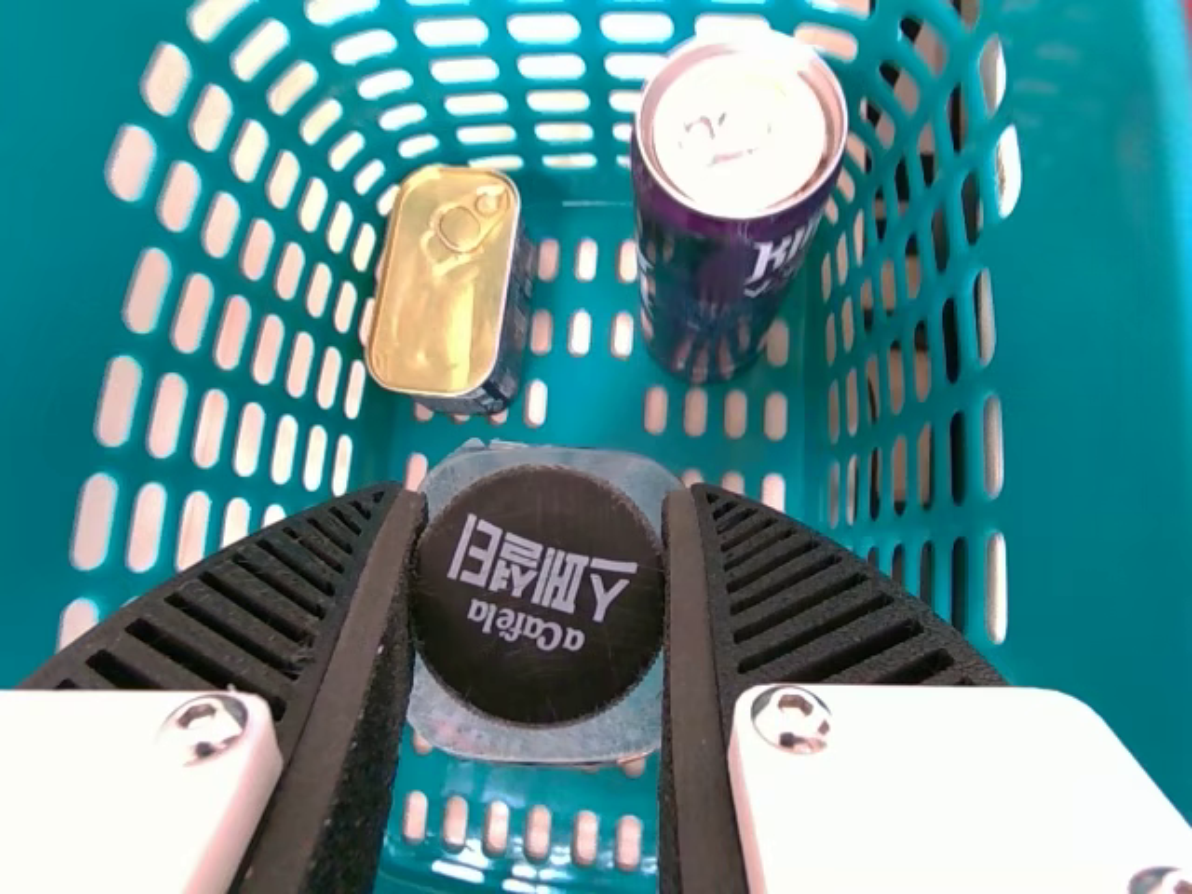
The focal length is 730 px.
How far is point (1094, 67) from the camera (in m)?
0.144
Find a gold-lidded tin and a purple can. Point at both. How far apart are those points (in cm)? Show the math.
Gold-lidded tin: at (442, 289), depth ≈ 30.4 cm
Purple can: at (725, 250), depth ≈ 19.9 cm
Gap in the image plane ≈ 10.0 cm
Depth gap = 30.4 - 19.9 = 10.5 cm
Total distance = √(gap in the image plane² + depth gap²) = √(10.0² + 10.5²) = 14.5 cm
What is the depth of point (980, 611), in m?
0.176
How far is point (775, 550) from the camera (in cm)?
10.3
